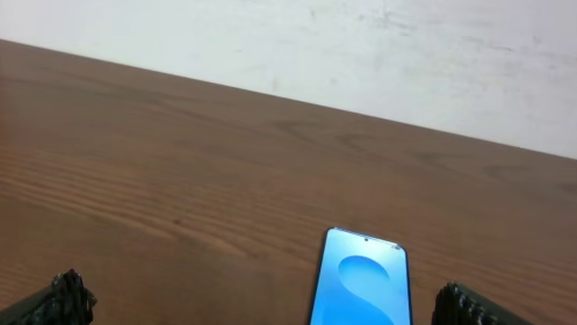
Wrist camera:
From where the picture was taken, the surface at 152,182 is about 36.8 cm away.
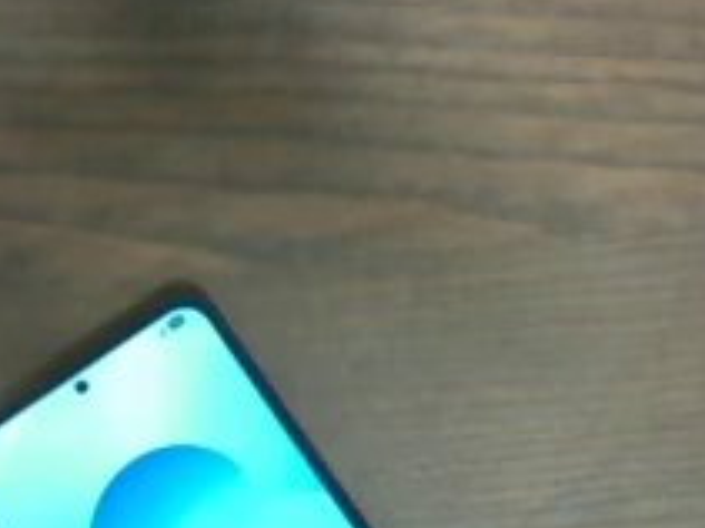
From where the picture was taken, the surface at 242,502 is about 27.4 cm away.
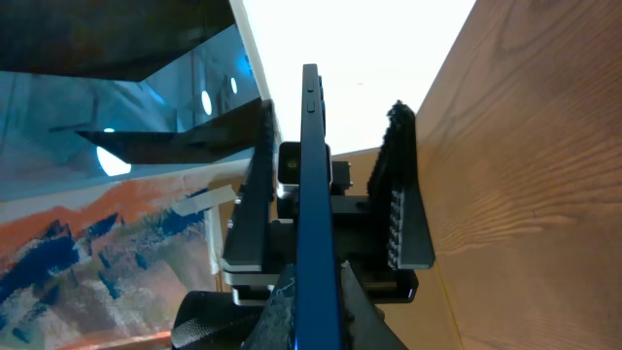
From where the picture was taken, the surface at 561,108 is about 36.9 cm away.
